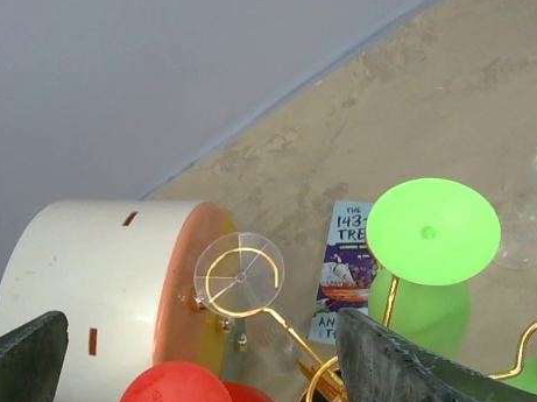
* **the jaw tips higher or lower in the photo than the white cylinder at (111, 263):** lower
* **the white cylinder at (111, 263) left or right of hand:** left
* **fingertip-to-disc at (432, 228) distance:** 19 cm
